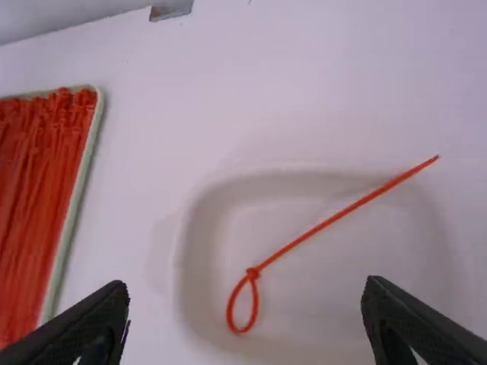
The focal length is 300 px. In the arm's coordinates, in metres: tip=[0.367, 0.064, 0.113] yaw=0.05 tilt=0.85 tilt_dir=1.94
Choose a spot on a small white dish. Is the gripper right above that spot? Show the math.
Small white dish: pixel (214, 220)
Going straight down, the gripper lands at: (313, 291)
Gap right in the image: about -0.077 m
Gap up in the image: about 0.058 m
Image right, in the arm's axes = (cos(yaw), sin(yaw)) = (cos(0.05), sin(0.05)) = (0.999, 0.050)
Image up, in the arm's axes = (-sin(yaw), cos(yaw)) = (-0.050, 0.999)
Move = gap right * image right + gap up * image up = -0.077 * (0.999, 0.050) + 0.058 * (-0.050, 0.999) = (-0.080, 0.054) m
New position = tip + move = (0.367, 0.064) + (-0.080, 0.054) = (0.287, 0.118) m
Length of the move = sqrt((-0.080)^2 + 0.054^2) = 0.097 m
Lined up (within 0.02 m)? 0.097 >= 0.02, so no
